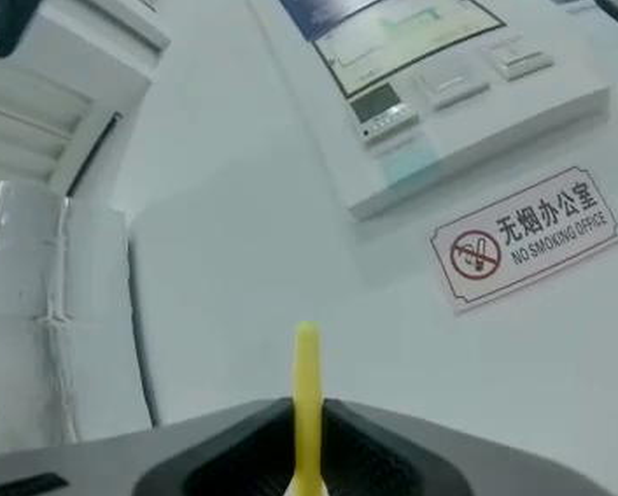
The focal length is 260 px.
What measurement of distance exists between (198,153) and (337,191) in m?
0.42

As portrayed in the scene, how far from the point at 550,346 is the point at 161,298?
0.73 meters

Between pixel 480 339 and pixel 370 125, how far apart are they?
0.32 meters

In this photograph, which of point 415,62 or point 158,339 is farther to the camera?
point 158,339

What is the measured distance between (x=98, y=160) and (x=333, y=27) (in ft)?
4.26

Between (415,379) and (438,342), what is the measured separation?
57 millimetres

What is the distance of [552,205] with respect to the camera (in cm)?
26.9

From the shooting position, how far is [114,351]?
0.51 metres

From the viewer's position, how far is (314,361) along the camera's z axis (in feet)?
0.34

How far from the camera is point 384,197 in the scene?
1.162 ft

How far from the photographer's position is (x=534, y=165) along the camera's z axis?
0.29m

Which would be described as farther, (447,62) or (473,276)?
(447,62)

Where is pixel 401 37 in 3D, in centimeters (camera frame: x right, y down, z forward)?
(15.5, -36.2, 37.9)

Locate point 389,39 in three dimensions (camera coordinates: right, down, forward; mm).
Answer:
(136, -365, 390)

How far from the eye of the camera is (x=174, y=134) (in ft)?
2.41

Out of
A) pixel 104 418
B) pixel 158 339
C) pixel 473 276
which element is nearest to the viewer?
pixel 473 276

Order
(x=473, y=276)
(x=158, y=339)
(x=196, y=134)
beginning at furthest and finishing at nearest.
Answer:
(x=196, y=134) → (x=158, y=339) → (x=473, y=276)

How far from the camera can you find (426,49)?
35.2cm

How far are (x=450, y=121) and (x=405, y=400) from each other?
0.37m

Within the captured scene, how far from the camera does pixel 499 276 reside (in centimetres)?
28.5

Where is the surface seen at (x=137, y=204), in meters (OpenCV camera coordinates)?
(-0.537, -0.145, 0.750)

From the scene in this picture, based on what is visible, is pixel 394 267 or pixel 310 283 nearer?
pixel 394 267

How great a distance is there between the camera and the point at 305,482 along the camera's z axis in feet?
0.29
